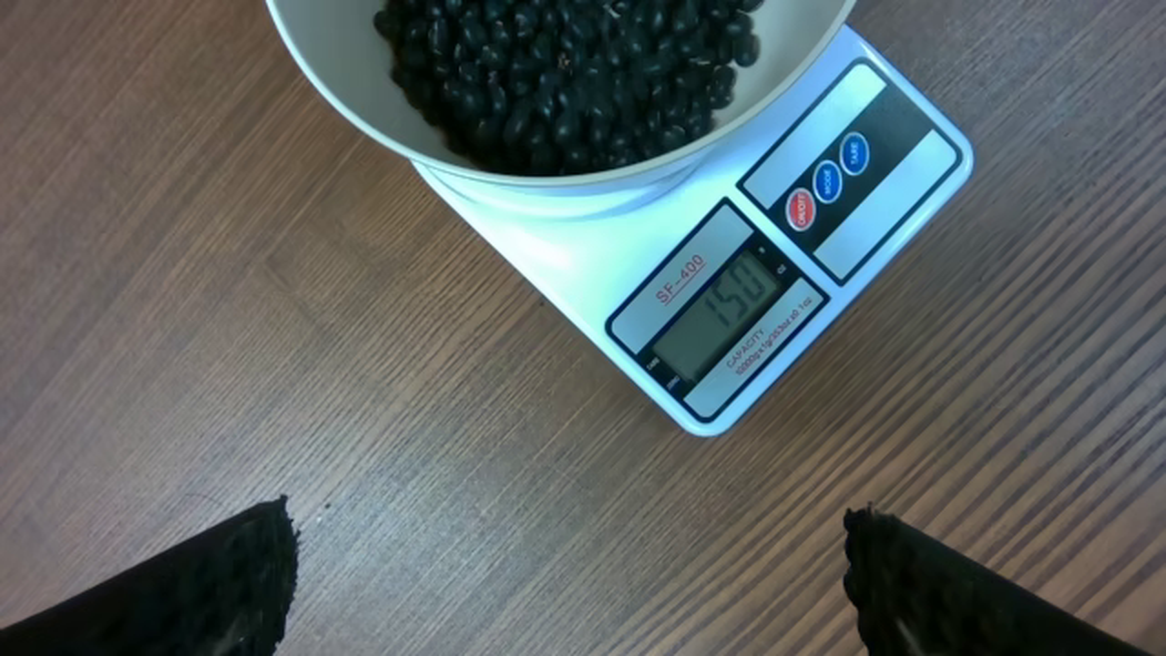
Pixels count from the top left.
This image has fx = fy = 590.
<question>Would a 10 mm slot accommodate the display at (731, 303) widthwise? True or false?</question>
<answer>False</answer>
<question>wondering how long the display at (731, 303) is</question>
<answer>51 mm</answer>
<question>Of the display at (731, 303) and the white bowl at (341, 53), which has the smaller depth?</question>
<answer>The white bowl</answer>
